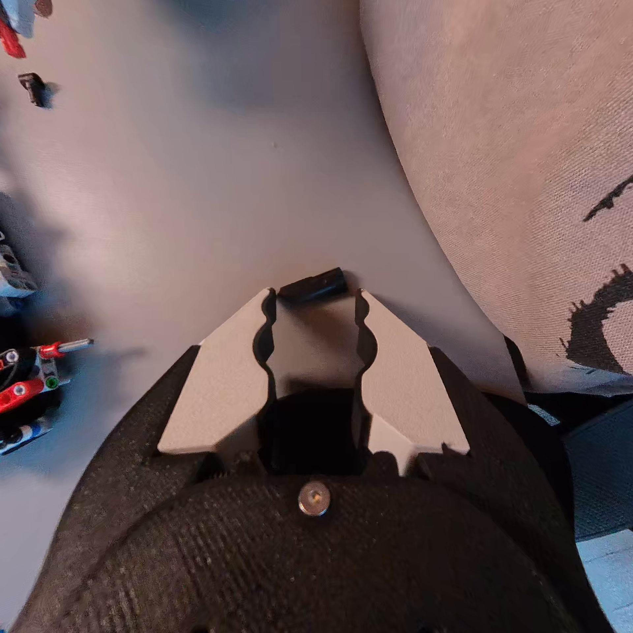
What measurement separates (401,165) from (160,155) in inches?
5.63

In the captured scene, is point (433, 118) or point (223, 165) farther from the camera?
point (223, 165)

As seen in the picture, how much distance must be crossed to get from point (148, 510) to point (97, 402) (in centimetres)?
13.8

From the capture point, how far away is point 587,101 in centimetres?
7.8

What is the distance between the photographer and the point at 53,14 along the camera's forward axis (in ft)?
0.516

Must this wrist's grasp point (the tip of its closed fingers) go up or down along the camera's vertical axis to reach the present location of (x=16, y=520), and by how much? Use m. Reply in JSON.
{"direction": "down", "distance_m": 0.129}

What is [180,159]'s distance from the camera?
15.7 cm

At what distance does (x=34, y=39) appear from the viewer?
0.157 m

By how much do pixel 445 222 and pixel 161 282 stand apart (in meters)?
0.166

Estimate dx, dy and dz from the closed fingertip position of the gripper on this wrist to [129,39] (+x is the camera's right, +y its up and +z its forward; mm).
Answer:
(-111, 151, 5)

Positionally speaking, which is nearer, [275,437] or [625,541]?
[275,437]

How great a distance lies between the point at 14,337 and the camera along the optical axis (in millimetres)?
142

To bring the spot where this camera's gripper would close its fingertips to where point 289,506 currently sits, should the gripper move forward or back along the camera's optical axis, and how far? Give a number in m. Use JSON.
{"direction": "back", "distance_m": 0.104}

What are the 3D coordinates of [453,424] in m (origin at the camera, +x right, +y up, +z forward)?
(0.035, -0.028, 0.068)

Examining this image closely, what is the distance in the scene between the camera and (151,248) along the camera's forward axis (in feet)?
0.511

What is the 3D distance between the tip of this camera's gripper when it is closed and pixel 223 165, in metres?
0.094

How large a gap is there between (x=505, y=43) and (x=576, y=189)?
2.21 inches

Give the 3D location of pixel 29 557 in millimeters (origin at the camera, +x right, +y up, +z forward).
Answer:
(-161, -135, 149)

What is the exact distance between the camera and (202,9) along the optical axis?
0.523ft

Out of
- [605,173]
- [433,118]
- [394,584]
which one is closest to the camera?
[394,584]

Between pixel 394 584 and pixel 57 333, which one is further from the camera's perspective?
pixel 57 333

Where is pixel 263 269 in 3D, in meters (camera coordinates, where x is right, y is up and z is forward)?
(-0.031, 0.028, 0.157)

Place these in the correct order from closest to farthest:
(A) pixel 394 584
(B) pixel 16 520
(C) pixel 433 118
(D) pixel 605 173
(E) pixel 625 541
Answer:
1. (A) pixel 394 584
2. (D) pixel 605 173
3. (C) pixel 433 118
4. (B) pixel 16 520
5. (E) pixel 625 541

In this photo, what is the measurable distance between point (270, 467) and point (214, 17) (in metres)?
0.261

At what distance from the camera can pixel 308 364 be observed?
0.156 m

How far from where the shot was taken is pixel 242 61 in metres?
0.159

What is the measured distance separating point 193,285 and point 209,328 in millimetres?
27
